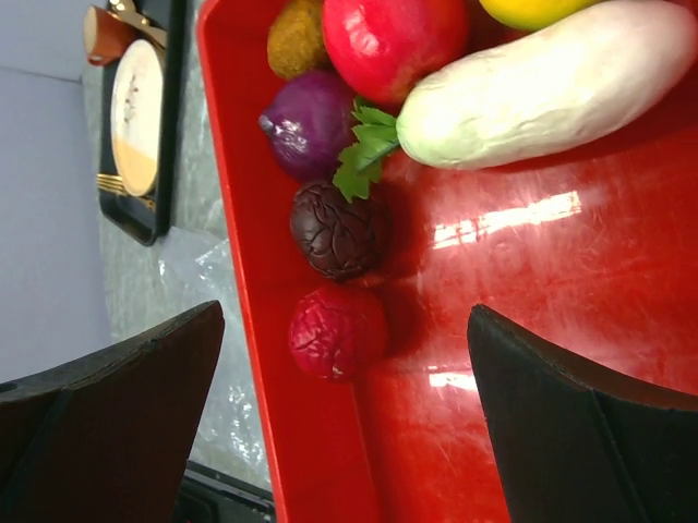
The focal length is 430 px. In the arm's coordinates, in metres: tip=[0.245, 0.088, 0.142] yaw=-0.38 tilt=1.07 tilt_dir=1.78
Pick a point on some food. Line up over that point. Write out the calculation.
Food: pixel (336, 229)
Where the gripper would land: (514, 283)
Offset right in the image ≈ -0.085 m
Offset up in the image ≈ 0.030 m
Image right, in the arm's axes = (cos(yaw), sin(yaw)) = (cos(-0.38), sin(-0.38)) = (0.929, -0.371)
Image up, in the arm's axes = (-sin(yaw), cos(yaw)) = (0.371, 0.929)
Move = offset right × image right + offset up × image up = -0.085 × (0.929, -0.371) + 0.030 × (0.371, 0.929) = (-0.068, 0.059) m
New position = tip + move = (0.245, 0.088) + (-0.068, 0.059) = (0.177, 0.147) m
Length of the move = √((-0.068)² + 0.059²) = 0.090 m
Lined up before the move (within 0.02 m)? 0.090 ≥ 0.02, so no
